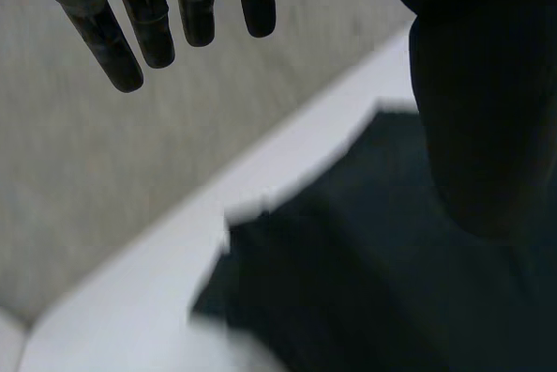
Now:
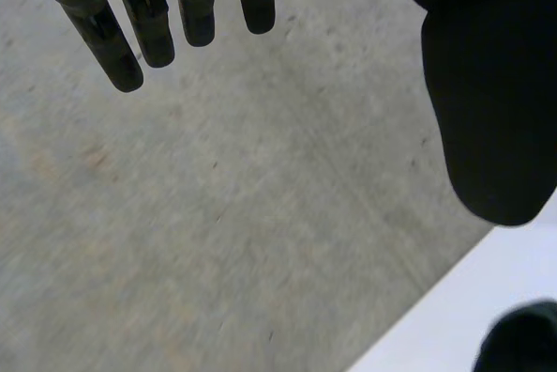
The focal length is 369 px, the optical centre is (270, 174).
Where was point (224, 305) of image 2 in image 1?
[128, 117]
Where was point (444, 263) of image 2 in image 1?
[305, 98]
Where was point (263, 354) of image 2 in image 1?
[161, 155]
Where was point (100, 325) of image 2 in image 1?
[22, 126]
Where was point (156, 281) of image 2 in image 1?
[67, 93]
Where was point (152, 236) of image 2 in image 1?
[60, 55]
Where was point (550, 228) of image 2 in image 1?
[379, 73]
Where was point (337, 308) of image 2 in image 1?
[219, 125]
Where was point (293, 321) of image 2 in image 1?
[184, 133]
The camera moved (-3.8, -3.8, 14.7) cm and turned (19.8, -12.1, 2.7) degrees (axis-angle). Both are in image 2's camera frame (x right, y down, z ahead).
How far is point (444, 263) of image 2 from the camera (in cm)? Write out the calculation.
In image 1: (305, 98)
Lens distortion: small
Without the rotation = (305, 98) rotated by (-19.8, 12.1, -2.7) degrees = (386, 223)
Parallax in x = 386 − 444 = -58 px
Pixels from centre = 386 − 270 = 116 px
Depth = (focal length × move right − pixels from centre × move ahead) ÷ parallax = (369 × (-3.8) − 116 × 14.7) ÷ (-58) = (-1402.2 − 1705.2) ÷ (-58) = -3107.4 ÷ (-58) = 53.6 cm
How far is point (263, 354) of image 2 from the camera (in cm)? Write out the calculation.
In image 1: (161, 155)
Lens distortion: small
Without the rotation = (161, 155) rotated by (-19.8, 12.1, -2.7) degrees = (242, 288)
Parallax in y = 288 − 354 = -66 px
Pixels from centre = 288 − 174 = 114 px
Depth = (focal length × move down − pixels from centre × move ahead) ÷ parallax = (369 × (-3.8) − 114 × 14.7) ÷ (-66) = (-1402.2 − 1675.8) ÷ (-66) = -3078 ÷ (-66) = 46.6 cm
